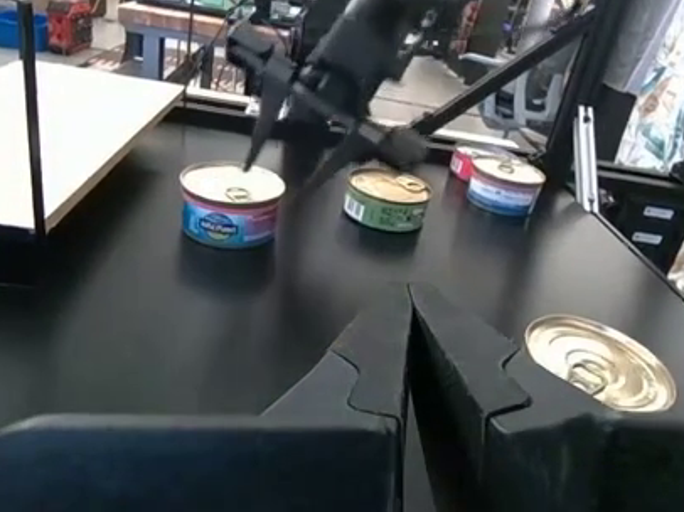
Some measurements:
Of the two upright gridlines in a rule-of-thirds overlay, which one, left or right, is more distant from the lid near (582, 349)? left
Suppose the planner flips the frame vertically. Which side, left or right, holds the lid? right
